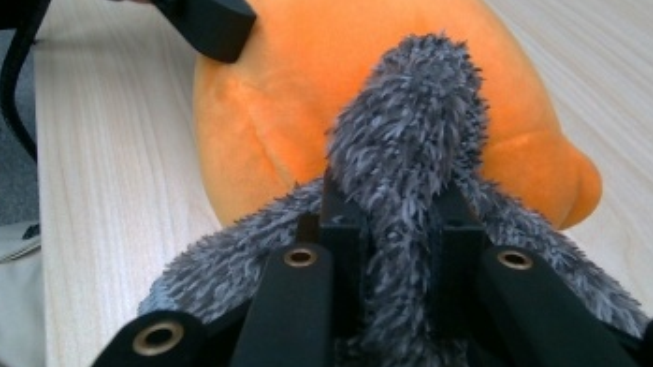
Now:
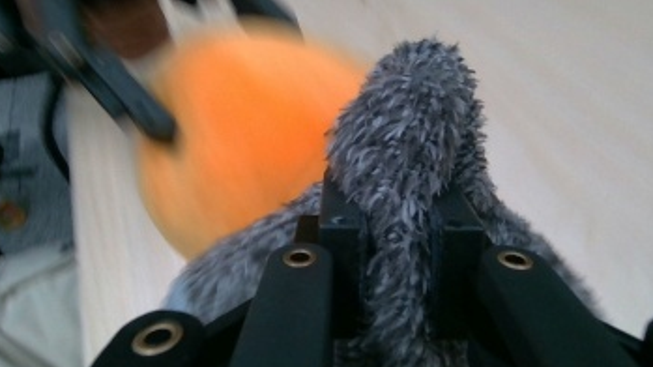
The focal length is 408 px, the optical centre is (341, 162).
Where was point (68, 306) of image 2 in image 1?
[30, 295]
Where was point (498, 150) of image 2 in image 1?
hidden
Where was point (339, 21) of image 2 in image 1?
out of view
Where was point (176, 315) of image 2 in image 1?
on the gripper
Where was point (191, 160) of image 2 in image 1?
moved
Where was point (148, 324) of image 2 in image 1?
on the gripper
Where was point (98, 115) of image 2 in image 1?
[68, 78]
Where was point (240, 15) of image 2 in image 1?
moved
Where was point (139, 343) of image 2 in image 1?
on the gripper
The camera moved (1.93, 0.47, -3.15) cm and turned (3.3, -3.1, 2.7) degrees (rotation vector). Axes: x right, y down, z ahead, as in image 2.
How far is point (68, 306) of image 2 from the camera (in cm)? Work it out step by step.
Same point in image 1: (30, 295)
Lens distortion: small
With the camera's turn undone = (30, 295) rotated by (-3.3, 3.1, -2.7) degrees = (64, 330)
Parallax in y = 330 − 306 = 24 px
Pixels from centre = 330 − 162 = 168 px
Depth = (focal length × move down − pixels from centre × move ahead) ÷ parallax = (408 × 0.47 − 168 × (-3.15)) ÷ 24 = (191.76 − (-529.2)) ÷ 24 = 720.96 ÷ 24 = 30.0 cm
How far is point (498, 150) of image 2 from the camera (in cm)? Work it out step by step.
Same point in image 1: hidden, so can't triangulate
Depth ≈ 24.7 cm
